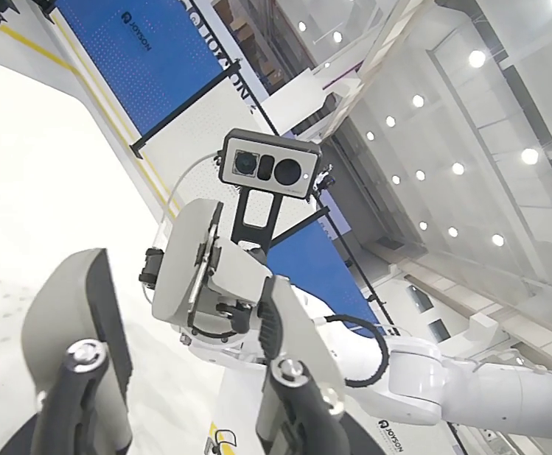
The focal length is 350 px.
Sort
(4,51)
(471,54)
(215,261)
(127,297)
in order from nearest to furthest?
(215,261), (127,297), (4,51), (471,54)

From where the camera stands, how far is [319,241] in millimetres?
3246

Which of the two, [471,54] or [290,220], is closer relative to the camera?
[290,220]

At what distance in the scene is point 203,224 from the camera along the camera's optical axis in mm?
149

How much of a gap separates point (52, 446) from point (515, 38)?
527.7 cm

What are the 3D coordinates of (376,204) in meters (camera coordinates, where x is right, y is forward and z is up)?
(1.845, 7.217, 0.401)

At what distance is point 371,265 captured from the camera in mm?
6829

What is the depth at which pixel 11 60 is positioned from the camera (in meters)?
2.048

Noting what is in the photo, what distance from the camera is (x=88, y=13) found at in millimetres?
3044

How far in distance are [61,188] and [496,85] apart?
547.0 cm

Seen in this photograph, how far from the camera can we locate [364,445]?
3.07 inches

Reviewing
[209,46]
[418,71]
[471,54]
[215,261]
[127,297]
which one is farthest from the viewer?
[418,71]

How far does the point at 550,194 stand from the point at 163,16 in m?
4.845

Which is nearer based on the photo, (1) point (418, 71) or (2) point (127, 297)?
(2) point (127, 297)

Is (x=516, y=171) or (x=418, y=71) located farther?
(x=418, y=71)

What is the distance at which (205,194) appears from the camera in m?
3.171

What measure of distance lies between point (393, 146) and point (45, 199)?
705.4 centimetres

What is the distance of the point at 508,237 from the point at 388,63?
3112mm

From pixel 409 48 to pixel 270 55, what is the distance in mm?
2195

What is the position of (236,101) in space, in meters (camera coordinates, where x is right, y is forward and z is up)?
(-0.340, 3.125, 1.049)

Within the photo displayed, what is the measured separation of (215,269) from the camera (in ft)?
0.467

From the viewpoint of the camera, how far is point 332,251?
3.240 m

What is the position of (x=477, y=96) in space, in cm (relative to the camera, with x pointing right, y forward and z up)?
(246.8, 513.0, 160.7)
